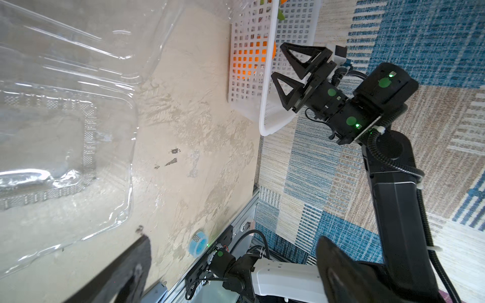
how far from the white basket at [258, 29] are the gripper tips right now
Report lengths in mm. 288
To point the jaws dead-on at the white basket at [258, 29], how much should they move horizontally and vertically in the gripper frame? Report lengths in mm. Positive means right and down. 38, -122
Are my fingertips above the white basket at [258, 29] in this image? no
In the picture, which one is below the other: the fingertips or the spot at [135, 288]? the spot at [135, 288]
